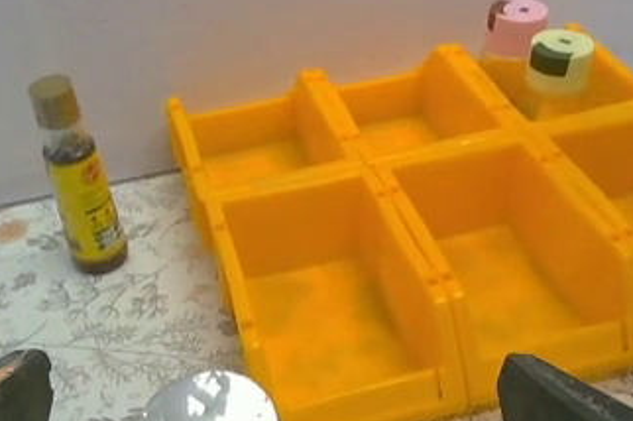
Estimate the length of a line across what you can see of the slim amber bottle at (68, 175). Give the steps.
Physical size ~ 3.5 cm
Edges: (51, 181), (100, 167)
Size in the image = sqrt((100 - 51)**2 + (181 - 167)**2) = 51 px
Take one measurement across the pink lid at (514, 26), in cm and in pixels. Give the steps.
Physical size ~ 4.4 cm
Edges: (487, 23), (542, 31)
Size in the image = sqrt((542 - 487)**2 + (31 - 23)**2) = 56 px
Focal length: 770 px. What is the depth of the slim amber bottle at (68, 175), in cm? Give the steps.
Distance from the camera = focal length * physical size / size in the image = 770 * 3.5 / 51 = 52.8 cm
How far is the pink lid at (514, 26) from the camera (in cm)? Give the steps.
Distance from the camera = focal length * physical size / size in the image = 770 * 4.4 / 56 = 60.5 cm
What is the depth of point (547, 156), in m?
0.54
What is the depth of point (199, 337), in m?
0.54
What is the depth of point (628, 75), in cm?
60.6
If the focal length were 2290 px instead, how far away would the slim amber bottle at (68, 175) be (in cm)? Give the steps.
Distance from the camera = focal length * physical size / size in the image = 2290 * 3.5 / 51 = 157.2 cm
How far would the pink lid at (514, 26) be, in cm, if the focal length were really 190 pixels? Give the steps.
Distance from the camera = focal length * physical size / size in the image = 190 * 4.4 / 56 = 14.9 cm
